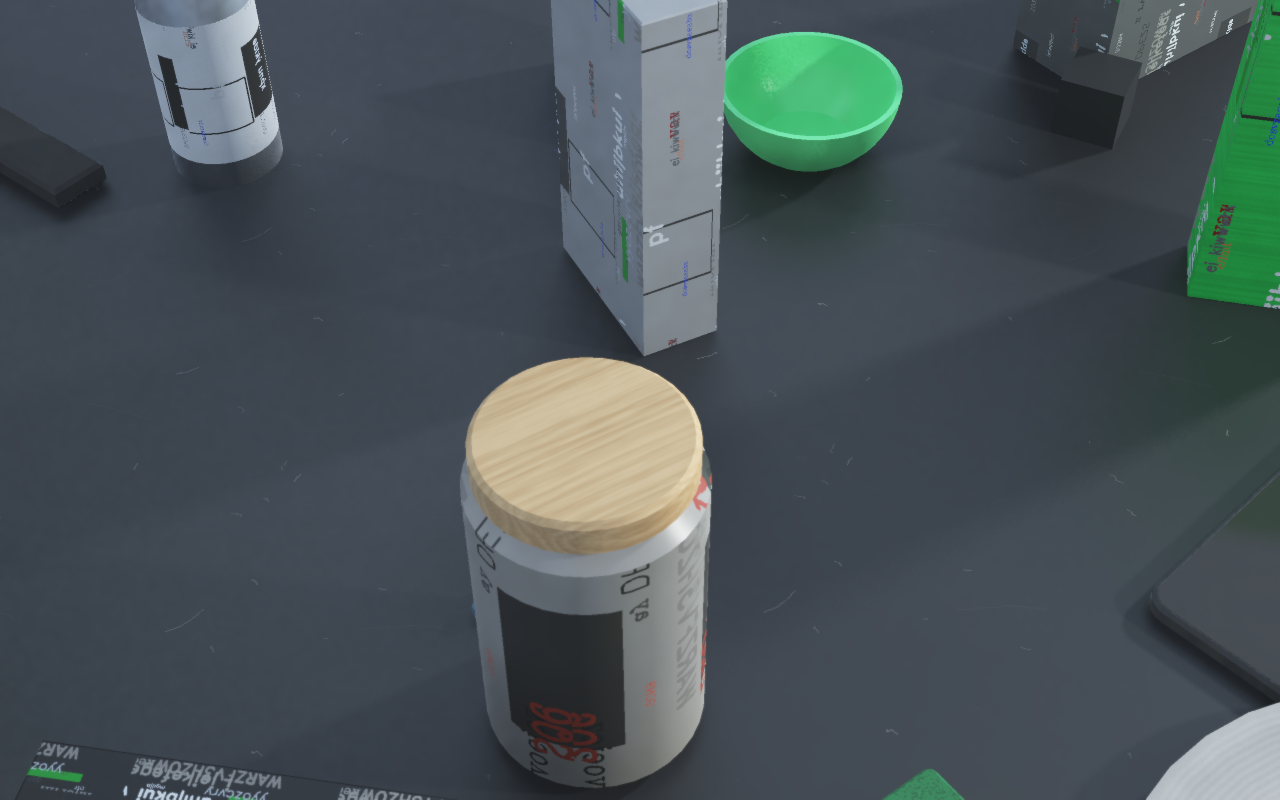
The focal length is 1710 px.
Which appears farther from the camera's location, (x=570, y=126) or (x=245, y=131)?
(x=245, y=131)

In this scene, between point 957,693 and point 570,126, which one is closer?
point 957,693

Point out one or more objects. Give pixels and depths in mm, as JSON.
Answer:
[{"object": "box", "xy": [643, 158], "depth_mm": 692}, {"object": "jar", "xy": [589, 567], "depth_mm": 524}]

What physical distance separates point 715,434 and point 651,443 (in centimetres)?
20.5

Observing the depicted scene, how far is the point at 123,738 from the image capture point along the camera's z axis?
633 mm

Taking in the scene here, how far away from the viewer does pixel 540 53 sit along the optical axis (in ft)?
3.08

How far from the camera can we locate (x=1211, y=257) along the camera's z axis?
0.78 metres

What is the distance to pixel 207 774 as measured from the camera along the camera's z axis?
53.3 cm

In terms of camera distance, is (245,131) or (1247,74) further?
(245,131)

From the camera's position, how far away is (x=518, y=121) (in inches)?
35.29

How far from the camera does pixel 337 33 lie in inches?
37.58

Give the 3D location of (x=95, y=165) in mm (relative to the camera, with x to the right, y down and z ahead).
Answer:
(-272, -117, 854)

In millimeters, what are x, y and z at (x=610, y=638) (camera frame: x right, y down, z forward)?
(-9, 76, 547)

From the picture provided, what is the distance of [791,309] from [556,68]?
15.5 centimetres

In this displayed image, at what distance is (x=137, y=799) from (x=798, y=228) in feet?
1.43

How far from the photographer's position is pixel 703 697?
2.061ft

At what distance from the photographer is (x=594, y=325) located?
787mm

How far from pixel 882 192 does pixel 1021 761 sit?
1.080 ft
